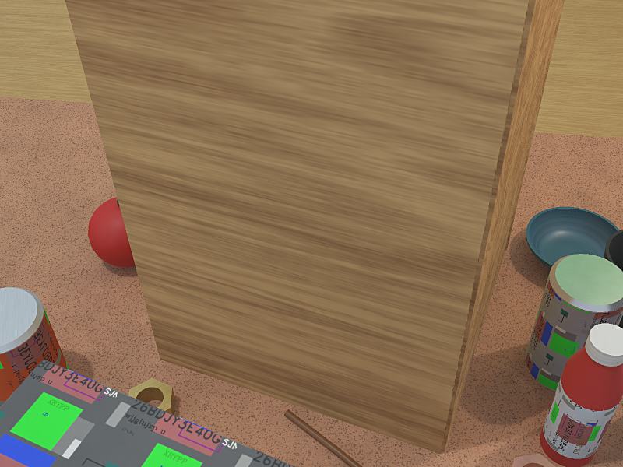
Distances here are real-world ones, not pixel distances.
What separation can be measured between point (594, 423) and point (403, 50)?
0.353m

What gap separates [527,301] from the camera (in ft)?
2.501

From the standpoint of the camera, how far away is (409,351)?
0.563 meters

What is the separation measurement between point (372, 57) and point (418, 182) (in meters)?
0.086

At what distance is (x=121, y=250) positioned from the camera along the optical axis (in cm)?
76.5

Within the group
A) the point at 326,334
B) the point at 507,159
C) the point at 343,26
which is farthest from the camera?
the point at 326,334

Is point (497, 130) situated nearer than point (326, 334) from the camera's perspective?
Yes

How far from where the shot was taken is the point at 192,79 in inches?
18.32

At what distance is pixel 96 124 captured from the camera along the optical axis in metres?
1.003

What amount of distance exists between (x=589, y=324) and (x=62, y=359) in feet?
1.503

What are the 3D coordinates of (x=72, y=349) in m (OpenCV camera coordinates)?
(-0.235, 0.114, 0.729)

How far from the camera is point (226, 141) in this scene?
49.0cm

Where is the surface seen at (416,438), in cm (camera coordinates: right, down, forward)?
(9.0, 17.6, 63.8)

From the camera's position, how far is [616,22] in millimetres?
2508

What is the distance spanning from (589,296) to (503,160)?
0.776ft

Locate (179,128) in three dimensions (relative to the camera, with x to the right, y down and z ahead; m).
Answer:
(-0.089, -0.070, 0.499)

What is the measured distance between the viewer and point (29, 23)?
2579mm

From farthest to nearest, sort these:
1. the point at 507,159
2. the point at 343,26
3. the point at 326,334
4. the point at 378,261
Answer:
the point at 326,334
the point at 378,261
the point at 507,159
the point at 343,26

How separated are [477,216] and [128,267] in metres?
0.469

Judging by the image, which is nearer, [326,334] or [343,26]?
[343,26]

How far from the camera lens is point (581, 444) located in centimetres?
60.2

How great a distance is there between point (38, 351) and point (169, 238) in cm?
15.5

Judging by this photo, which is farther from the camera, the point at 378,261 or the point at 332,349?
the point at 332,349
